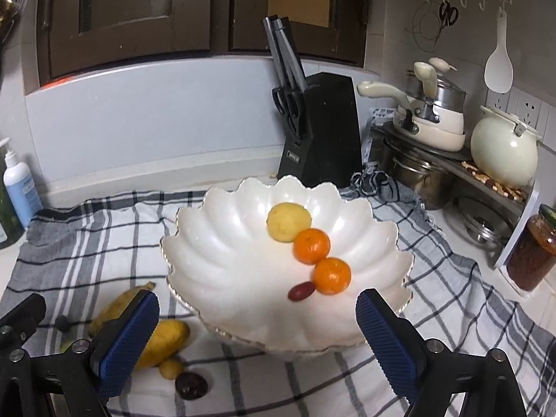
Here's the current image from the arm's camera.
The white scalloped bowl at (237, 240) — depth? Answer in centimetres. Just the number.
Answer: 36.6
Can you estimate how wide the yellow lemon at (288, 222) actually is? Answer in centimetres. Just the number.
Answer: 6.1
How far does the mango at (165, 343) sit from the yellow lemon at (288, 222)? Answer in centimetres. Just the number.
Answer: 21.2
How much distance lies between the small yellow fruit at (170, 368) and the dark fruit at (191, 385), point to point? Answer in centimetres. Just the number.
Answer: 2.6
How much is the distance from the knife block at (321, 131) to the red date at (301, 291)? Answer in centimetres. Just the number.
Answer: 28.0
